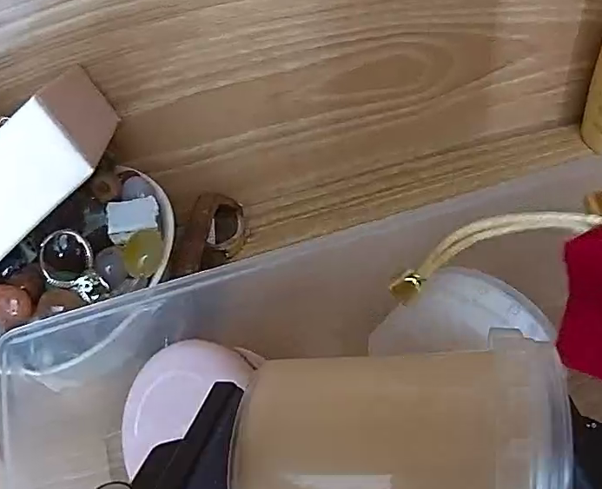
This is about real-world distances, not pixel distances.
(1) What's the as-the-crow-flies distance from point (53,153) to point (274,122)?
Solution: About 129 millimeters.
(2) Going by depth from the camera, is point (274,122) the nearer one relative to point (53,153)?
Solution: No.
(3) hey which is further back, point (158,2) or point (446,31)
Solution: Point (446,31).
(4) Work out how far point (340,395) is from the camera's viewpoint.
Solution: About 101 millimeters.
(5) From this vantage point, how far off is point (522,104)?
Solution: About 307 millimeters.
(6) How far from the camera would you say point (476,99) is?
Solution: About 294 millimeters.
